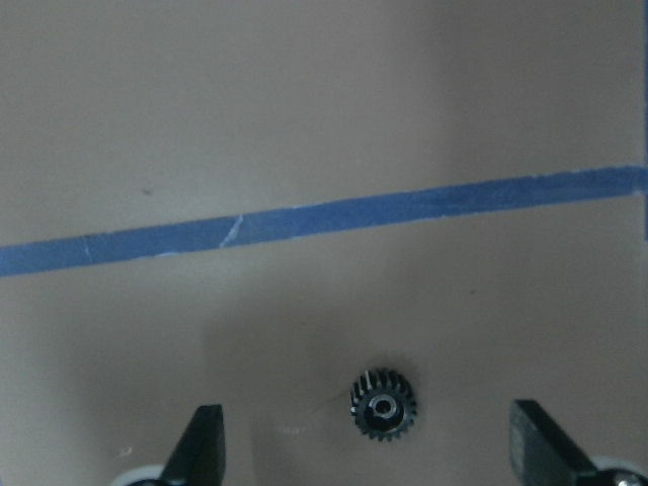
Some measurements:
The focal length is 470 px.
What's the minimum gripper opening that fits around the gear at (383, 404)? Give it in centimetres.
Answer:
Around 2.2 cm.
